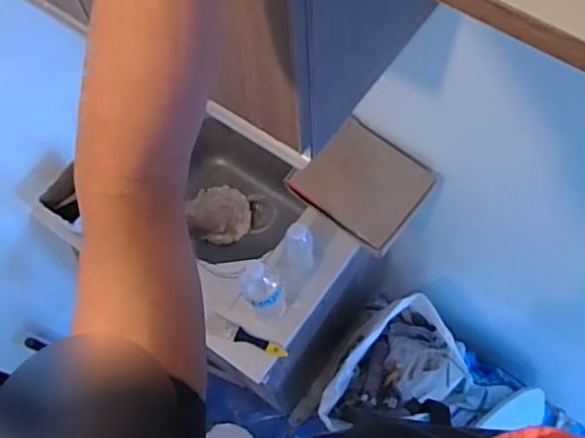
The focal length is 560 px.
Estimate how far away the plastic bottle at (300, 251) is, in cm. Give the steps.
Opposite edges: (298, 221), (300, 274)
Physical span ≈ 11.0 cm
Span in the image = √((300 - 298)² + (274 - 221)²) = 53 px
Depth = focal length × physical span / span in the image = 560 × 11.0 / 53 = 116.2 cm
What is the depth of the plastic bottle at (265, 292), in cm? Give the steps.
Opposite edges: (261, 261), (261, 315)
Physical span ≈ 10.4 cm
Span in the image = 315 - 261 = 54 px
Depth = focal length × physical span / span in the image = 560 × 10.4 / 54 = 107.9 cm
